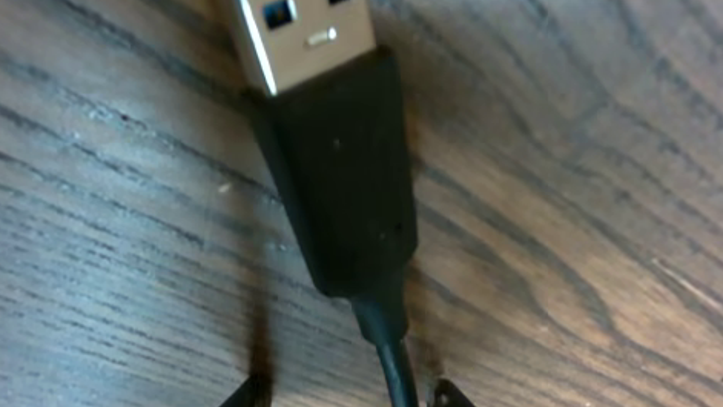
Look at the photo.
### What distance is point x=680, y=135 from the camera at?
2.5in.

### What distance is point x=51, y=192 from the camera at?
2.4in.

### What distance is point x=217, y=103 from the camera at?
2.2in.

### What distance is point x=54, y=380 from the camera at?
3.5in.

